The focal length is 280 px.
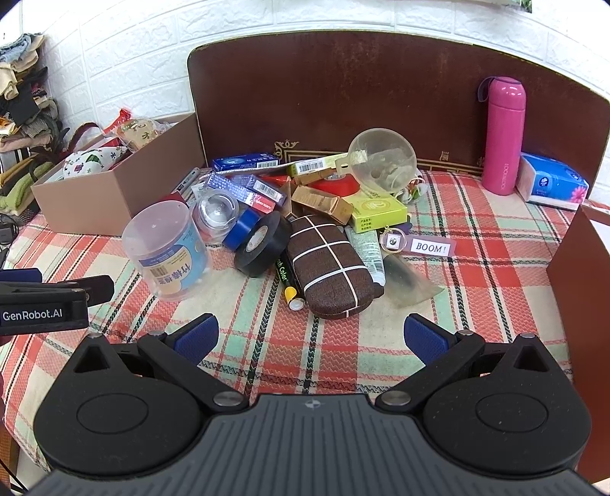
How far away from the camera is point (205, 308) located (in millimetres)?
289

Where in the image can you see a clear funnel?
(383, 160)

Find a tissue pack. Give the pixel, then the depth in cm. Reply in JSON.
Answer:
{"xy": [553, 183], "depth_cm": 34.0}

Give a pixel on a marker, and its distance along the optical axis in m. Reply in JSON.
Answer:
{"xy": [288, 282], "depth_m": 0.270}

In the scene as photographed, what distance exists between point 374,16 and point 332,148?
0.259 m

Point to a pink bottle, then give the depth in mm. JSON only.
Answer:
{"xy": [503, 136], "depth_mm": 350}

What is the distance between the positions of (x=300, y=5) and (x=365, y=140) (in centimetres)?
27.5

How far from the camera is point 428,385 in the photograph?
6.1cm

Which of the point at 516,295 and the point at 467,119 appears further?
the point at 467,119

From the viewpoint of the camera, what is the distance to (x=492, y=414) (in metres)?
0.044

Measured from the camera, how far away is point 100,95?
48.0cm

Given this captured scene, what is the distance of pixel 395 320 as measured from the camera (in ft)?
0.876

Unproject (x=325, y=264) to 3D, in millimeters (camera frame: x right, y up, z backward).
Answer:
(11, -16, -254)

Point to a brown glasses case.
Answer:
(329, 267)

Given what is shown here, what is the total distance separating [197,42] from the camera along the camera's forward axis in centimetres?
40.2

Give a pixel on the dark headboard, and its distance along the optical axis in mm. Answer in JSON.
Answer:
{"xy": [343, 95], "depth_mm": 431}

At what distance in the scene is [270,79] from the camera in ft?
1.412

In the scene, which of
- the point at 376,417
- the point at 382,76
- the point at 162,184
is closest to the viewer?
the point at 376,417

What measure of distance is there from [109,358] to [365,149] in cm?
36.5

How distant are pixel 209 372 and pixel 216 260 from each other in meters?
0.150

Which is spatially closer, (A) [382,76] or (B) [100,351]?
(B) [100,351]

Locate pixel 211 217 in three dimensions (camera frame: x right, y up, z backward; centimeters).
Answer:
(-12.1, 3.5, -32.9)

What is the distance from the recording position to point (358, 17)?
352 mm
